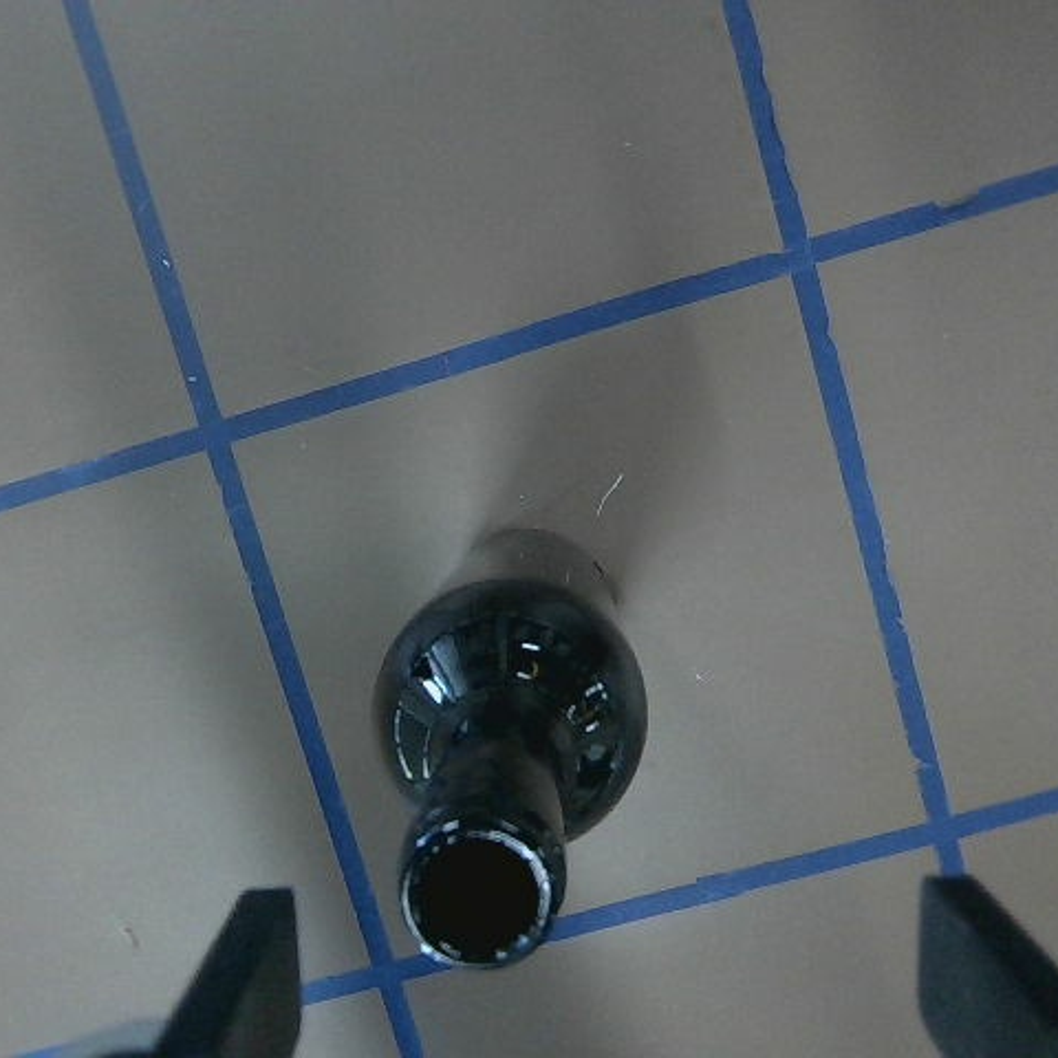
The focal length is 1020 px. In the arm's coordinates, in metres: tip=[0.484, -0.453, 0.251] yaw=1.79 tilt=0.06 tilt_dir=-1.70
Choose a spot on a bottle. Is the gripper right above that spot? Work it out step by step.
Bottle: pixel (508, 699)
Going straight down, the gripper lands at: (598, 744)
Gap right in the picture ≈ -0.021 m
Gap up in the picture ≈ 0.013 m
Picture right, in the arm's axes = (cos(yaw), sin(yaw)) = (cos(1.79), sin(1.79)) = (-0.217, 0.976)
Picture up, in the arm's axes = (-sin(yaw), cos(yaw)) = (-0.976, -0.217)
Move = gap right · picture right + gap up · picture up = -0.021 · (-0.217, 0.976) + 0.013 · (-0.976, -0.217) = (-0.008, -0.023) m
Goal = tip + move = (0.484, -0.453) + (-0.008, -0.023) = (0.476, -0.476) m
Distance to move = √((-0.008)² + (-0.023)²) = 0.024 m
Lined up (within 0.02 m)? 0.024 ≥ 0.02, so no
